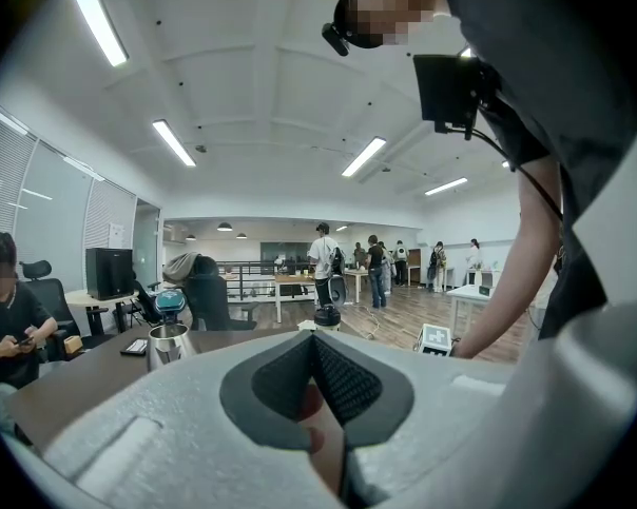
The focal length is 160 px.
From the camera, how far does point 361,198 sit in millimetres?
4516

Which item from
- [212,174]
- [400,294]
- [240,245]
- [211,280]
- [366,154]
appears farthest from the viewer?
[240,245]

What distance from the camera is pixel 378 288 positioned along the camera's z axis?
3.576 m

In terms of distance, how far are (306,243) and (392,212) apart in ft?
10.551

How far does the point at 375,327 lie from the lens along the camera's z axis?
2.441 metres

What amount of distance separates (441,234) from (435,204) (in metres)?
1.064

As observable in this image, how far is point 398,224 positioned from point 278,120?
14.580 ft

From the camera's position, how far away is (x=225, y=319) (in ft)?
3.739

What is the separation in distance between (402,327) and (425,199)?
4.980m

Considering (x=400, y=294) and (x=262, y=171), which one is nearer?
(x=262, y=171)

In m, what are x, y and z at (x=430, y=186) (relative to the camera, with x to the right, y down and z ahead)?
(3.517, -2.131, 4.167)

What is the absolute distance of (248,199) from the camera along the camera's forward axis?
3.634 metres

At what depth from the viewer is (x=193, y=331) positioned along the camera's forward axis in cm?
66.4

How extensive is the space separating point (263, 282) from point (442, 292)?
5.561 metres

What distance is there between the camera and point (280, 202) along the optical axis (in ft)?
12.645

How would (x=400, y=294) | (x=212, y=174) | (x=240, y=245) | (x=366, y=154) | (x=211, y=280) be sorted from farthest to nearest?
(x=240, y=245), (x=400, y=294), (x=212, y=174), (x=366, y=154), (x=211, y=280)

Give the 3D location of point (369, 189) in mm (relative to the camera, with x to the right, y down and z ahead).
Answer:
(1593, -2030, 4619)

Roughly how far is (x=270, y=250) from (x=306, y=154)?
3.459 m

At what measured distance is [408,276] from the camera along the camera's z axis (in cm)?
566.7

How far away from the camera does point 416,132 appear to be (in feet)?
7.682

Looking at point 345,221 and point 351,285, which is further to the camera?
point 351,285

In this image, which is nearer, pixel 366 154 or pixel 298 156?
pixel 366 154

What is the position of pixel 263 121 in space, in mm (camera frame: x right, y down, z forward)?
(-1063, -2584, 2450)
